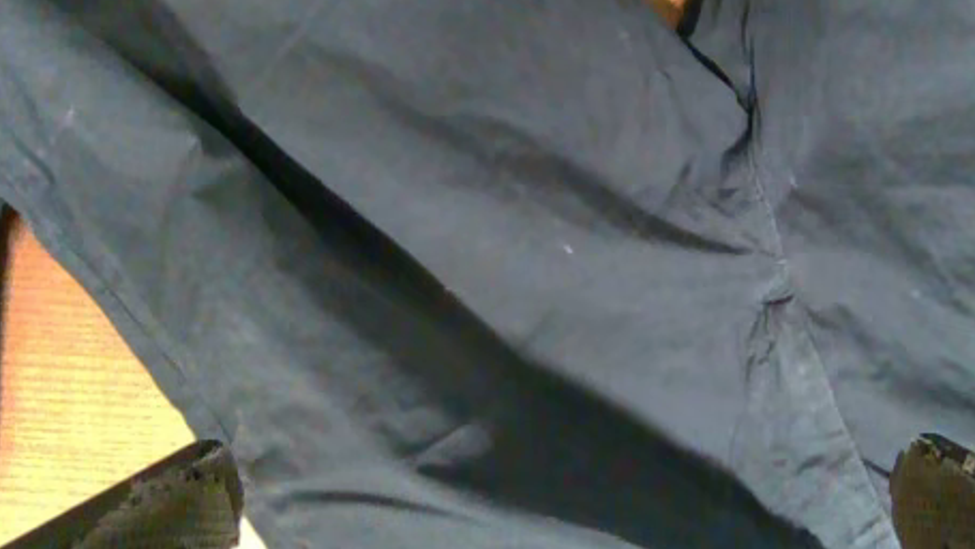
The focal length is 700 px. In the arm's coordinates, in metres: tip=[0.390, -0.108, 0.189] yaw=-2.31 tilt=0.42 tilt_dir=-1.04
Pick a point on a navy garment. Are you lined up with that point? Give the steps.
Navy garment: at (566, 271)
Going straight down, the gripper lands at: (505, 284)
Gap right in the picture ≈ 0.025 m
Gap up in the picture ≈ 0.005 m
Picture right, in the arm's axes = (cos(yaw), sin(yaw)) = (cos(-2.31), sin(-2.31)) = (-0.674, -0.739)
Picture up, in the arm's axes = (-sin(yaw), cos(yaw)) = (0.739, -0.674)
Move = gap right × picture right + gap up × picture up = 0.025 × (-0.674, -0.739) + 0.005 × (0.739, -0.674) = (-0.013, -0.022) m
Goal = tip + move = (0.390, -0.108) + (-0.013, -0.022) = (0.377, -0.130) m
Distance to move = √((-0.013)² + (-0.022)²) = 0.026 m
Lined up (within 0.02 m)? 0.026 ≥ 0.02, so no
